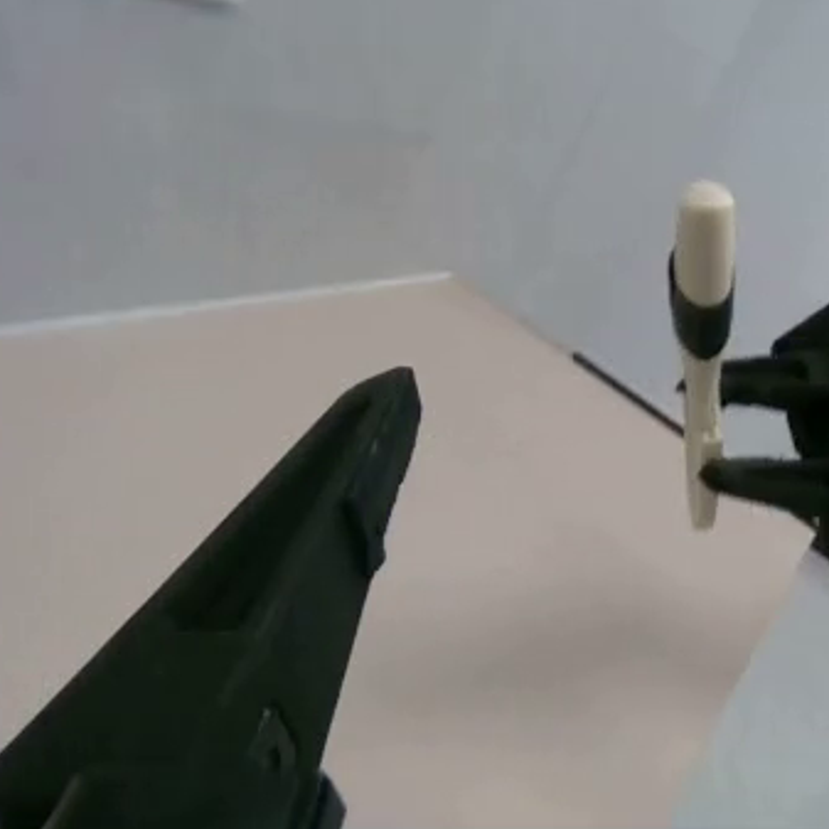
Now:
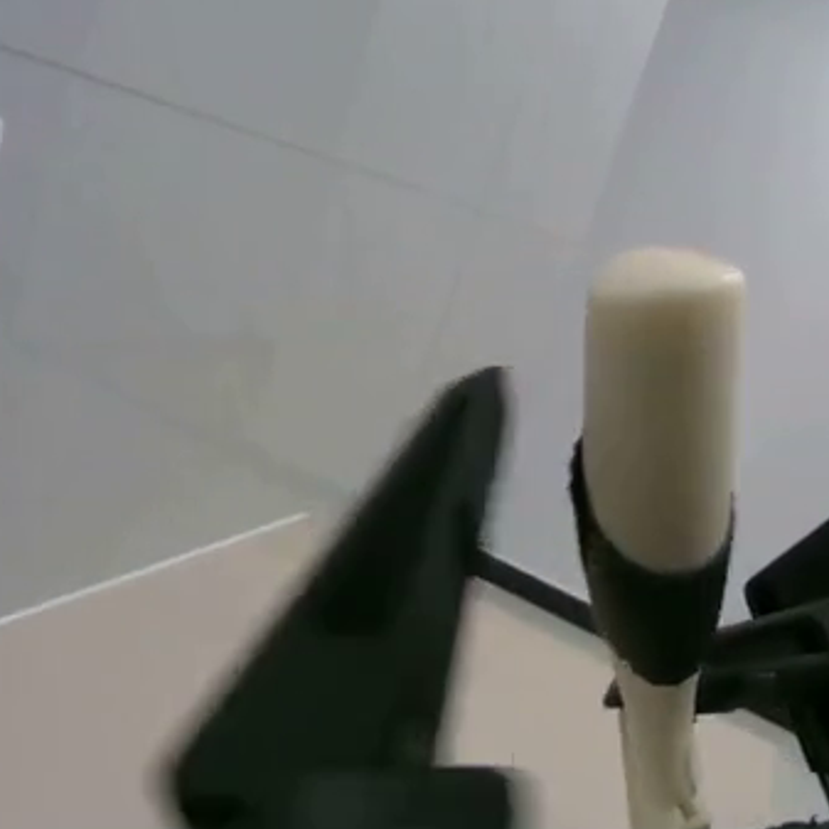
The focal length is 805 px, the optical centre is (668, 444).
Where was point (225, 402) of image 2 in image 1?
[406, 160]
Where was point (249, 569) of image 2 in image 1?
[410, 308]
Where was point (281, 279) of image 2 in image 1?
[462, 56]
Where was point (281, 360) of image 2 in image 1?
[453, 132]
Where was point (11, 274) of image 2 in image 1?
[270, 18]
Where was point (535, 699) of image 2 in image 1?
[625, 454]
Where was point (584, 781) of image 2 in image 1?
[655, 517]
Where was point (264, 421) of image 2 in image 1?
[433, 185]
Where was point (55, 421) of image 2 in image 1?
[286, 149]
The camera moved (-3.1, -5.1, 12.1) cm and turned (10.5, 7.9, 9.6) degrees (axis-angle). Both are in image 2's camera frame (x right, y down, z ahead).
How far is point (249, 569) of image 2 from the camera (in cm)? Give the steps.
Match in image 1: (410, 308)
Lens distortion: small
Without the rotation = (410, 308) rotated by (-10.5, -7.9, -9.6) degrees = (277, 509)
Disparity in y = 509 - 569 = -60 px
Pixels from centre = 509 - 444 = 65 px
Depth = (focal length * move down - pixels from centre * move ahead) / disparity = (805 * (-5.1) - 65 * 12.1) / (-60) = (-4105.5 - 786.5) / (-60) = -4892 / (-60) = 81.5 cm
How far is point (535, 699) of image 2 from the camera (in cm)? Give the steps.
Match in image 1: (625, 454)
Lens distortion: small
Without the rotation = (625, 454) rotated by (-10.5, -7.9, -9.6) degrees = (525, 621)
Disparity in y = 621 - 699 = -78 px
Pixels from centre = 621 - 444 = 177 px
Depth = (focal length * move down - pixels from centre * move ahead) / disparity = (805 * (-5.1) - 177 * 12.1) / (-78) = (-4105.5 - 2141.7) / (-78) = -6247.2 / (-78) = 80.1 cm
